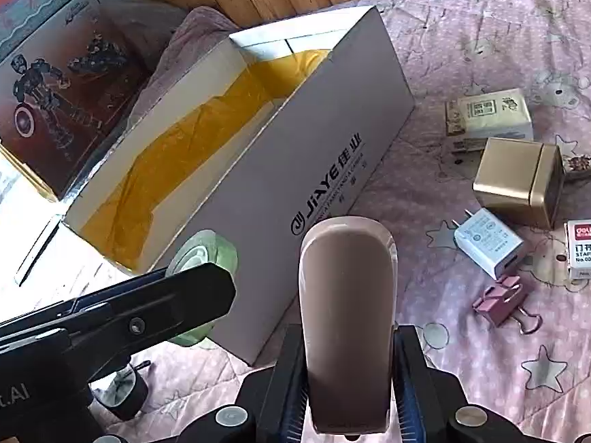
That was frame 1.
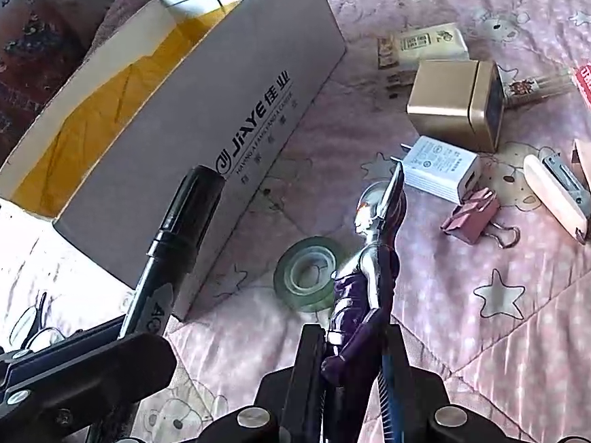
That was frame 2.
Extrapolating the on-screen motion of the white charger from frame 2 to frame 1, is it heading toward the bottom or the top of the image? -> The bottom
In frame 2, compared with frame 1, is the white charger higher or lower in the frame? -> Higher
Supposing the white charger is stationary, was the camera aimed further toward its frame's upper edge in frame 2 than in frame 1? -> No
